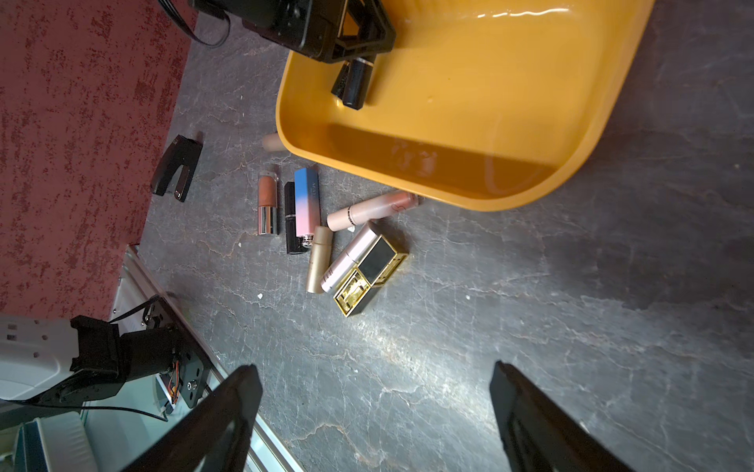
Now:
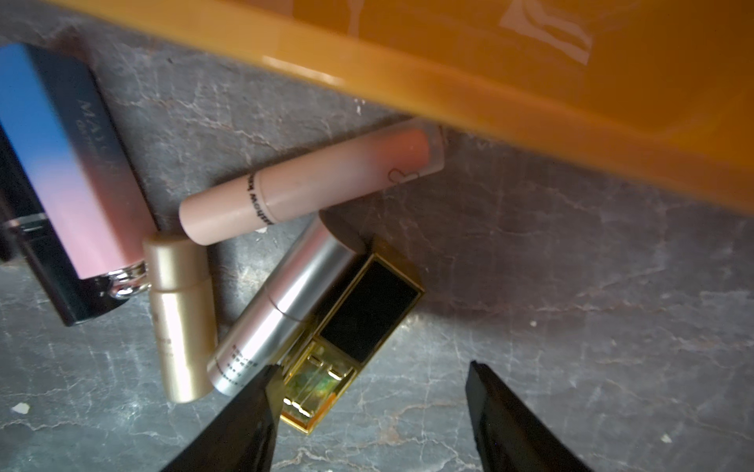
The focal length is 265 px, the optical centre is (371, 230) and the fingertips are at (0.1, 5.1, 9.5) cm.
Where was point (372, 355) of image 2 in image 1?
[378, 284]
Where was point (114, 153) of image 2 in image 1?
[316, 199]
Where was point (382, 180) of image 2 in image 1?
[392, 211]
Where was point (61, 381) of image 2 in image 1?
[274, 286]
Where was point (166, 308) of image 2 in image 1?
[315, 250]
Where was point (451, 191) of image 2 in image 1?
[426, 219]
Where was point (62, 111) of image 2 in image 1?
[308, 185]
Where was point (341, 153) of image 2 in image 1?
[378, 199]
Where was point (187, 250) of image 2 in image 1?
[326, 231]
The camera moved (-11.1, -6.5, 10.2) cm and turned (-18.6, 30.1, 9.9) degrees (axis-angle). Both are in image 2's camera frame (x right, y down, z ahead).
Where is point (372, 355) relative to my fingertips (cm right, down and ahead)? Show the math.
In image 1: (378, 284)
Lens distortion: small
With the camera's turn undone = (378, 284) rotated by (18.6, -30.1, -9.9) degrees = (230, 208)
Shift in y = 208 - 355 = -147 px
Pixels from centre = 208 - 230 = -22 px
Depth = (focal length * move down - pixels from centre * move ahead) / shift = (265 * (-6.5) - (-22) * 10.2) / (-147) = (-1722.5 - (-224.4)) / (-147) = -1498.1 / (-147) = 10.2 cm
Right of the camera: about 0.0 cm
Down from the camera: about 4.5 cm
Offset = (right, down, depth) - fingertips = (0.0, 4.5, 10.2) - (0.1, 5.1, 9.5) = (-0.1, -0.6, 0.7) cm
Between the fingers? maybe
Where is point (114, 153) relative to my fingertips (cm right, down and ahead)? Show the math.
In image 1: (316, 199)
Lens distortion: small
With the camera's turn undone = (316, 199) rotated by (18.6, -30.1, -9.9) degrees = (97, 106)
Shift in y = 106 - 153 = -47 px
Pixels from centre = 106 - 230 = -124 px
Depth = (focal length * move down - pixels from centre * move ahead) / shift = (265 * (-6.5) - (-124) * 10.2) / (-47) = (-1722.5 - (-1264.8)) / (-47) = -457.7 / (-47) = 9.7 cm
Right of the camera: about -9.5 cm
Down from the camera: about -2.6 cm
Offset = (right, down, depth) - fingertips = (-9.5, -2.6, 9.7) - (0.1, 5.1, 9.5) = (-9.6, -7.7, 0.2) cm
Between the fingers? no
